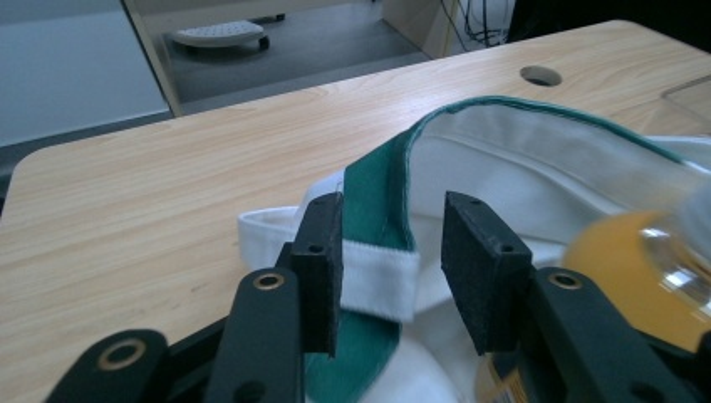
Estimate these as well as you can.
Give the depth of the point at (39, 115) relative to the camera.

Its depth is about 113.4 cm.

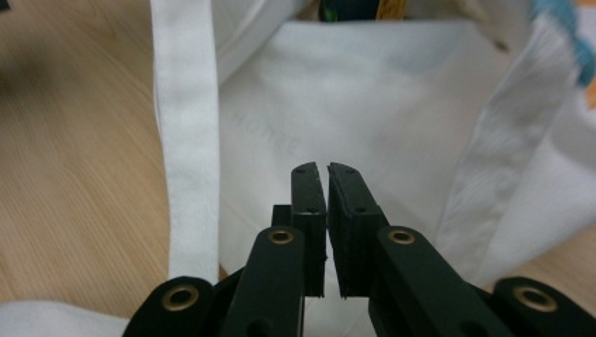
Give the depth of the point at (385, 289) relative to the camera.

Its depth is about 6.6 cm.

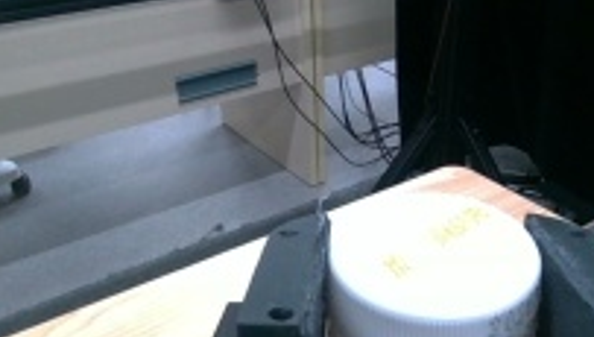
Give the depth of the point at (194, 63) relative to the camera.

Its depth is about 156.5 cm.

